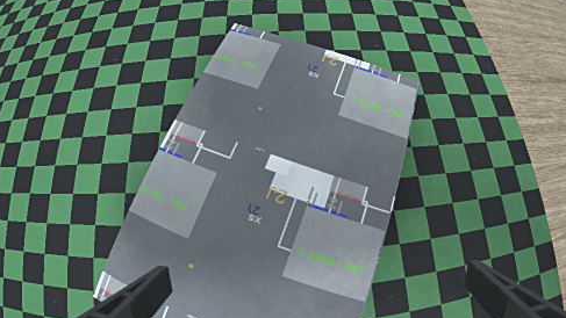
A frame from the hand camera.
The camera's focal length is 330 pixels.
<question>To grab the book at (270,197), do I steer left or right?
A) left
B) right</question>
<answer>A</answer>
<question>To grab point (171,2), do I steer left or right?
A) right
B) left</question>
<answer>B</answer>
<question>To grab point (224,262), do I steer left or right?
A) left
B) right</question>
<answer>A</answer>
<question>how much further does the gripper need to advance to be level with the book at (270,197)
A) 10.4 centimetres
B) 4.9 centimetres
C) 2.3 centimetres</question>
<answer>B</answer>
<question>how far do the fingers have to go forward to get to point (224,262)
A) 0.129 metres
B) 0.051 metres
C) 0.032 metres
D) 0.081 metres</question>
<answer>C</answer>
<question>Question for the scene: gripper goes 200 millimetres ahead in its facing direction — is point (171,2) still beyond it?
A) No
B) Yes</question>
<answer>A</answer>
